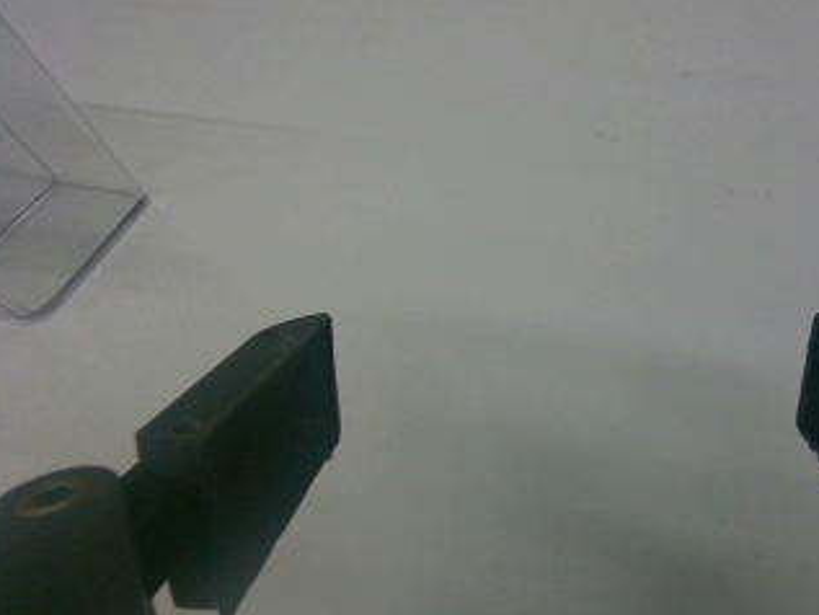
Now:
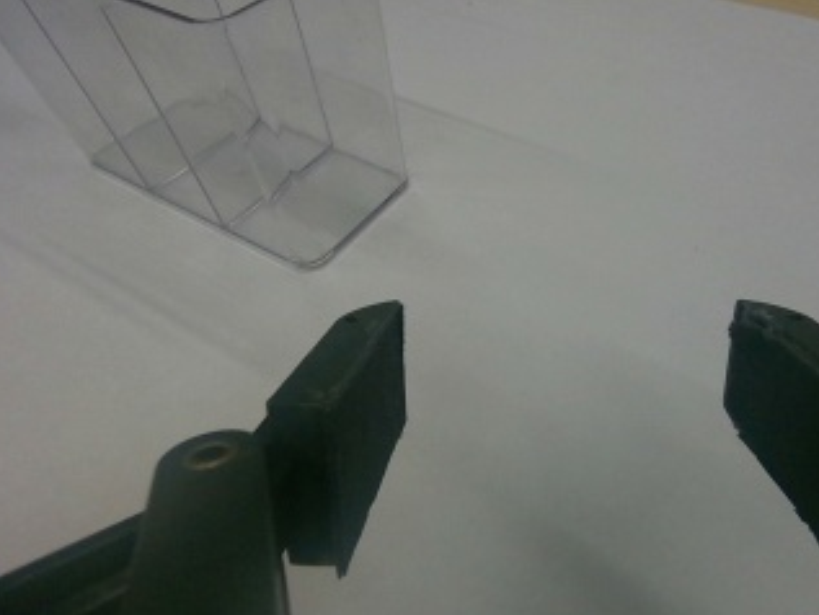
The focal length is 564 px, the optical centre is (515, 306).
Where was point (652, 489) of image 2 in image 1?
[411, 449]
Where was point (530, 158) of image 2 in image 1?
[282, 143]
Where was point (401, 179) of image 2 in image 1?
[137, 197]
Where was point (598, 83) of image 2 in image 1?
[352, 50]
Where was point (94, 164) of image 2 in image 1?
out of view
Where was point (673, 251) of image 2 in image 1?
[429, 203]
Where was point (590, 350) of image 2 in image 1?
[346, 324]
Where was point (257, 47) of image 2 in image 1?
out of view
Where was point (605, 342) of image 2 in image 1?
[361, 312]
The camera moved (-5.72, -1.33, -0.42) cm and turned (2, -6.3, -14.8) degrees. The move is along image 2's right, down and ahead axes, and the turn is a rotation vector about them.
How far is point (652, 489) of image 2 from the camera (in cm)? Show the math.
Same point in image 1: (411, 449)
Lens distortion: small
With the camera's turn undone = (411, 449) rotated by (-2, 6.3, 14.8) degrees = (438, 444)
Disparity in x = 438 − 652 = -214 px
Pixels from centre = 438 − 515 = -77 px
Depth = (focal length × move right − pixels from centre × move ahead) / disparity = (564 × (-5.72) − (-77) × (-0.42)) / (-214) = (-3226.08 − 32.34) / (-214) = -3258.42 / (-214) = 15.2 cm
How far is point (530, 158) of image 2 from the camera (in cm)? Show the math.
Same point in image 1: (282, 143)
Lens distortion: small
With the camera's turn undone = (282, 143) rotated by (-2, 6.3, 14.8) degrees = (397, 125)
Disparity in x = 397 − 530 = -133 px
Pixels from centre = 397 − 515 = -118 px
Depth = (focal length × move right − pixels from centre × move ahead) / disparity = (564 × (-5.72) − (-118) × (-0.42)) / (-133) = (-3226.08 − 49.56) / (-133) = -3275.64 / (-133) = 24.6 cm
